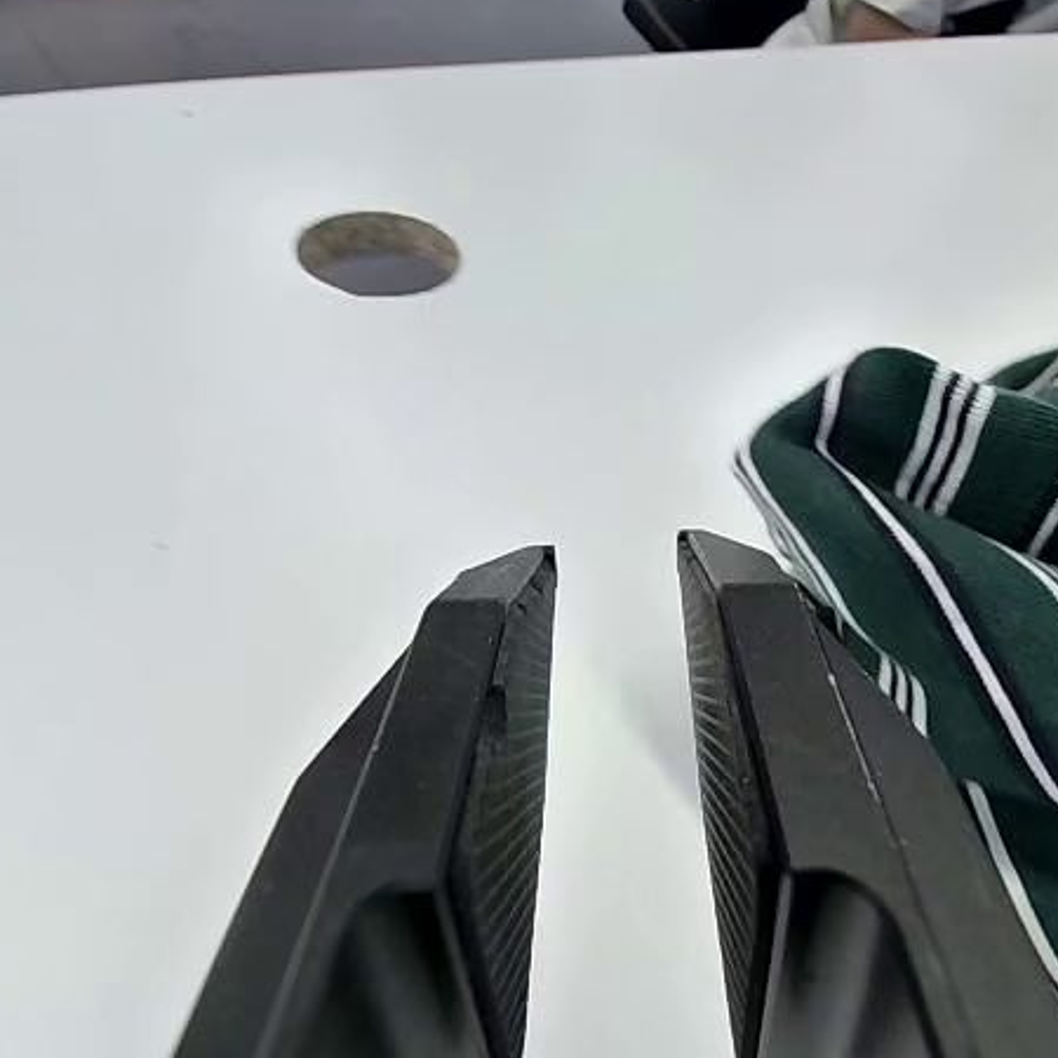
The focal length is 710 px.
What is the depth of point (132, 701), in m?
0.160
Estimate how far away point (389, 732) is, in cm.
6.3
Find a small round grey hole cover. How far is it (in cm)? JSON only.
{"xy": [377, 252], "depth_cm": 28.4}
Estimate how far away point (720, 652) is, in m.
0.070
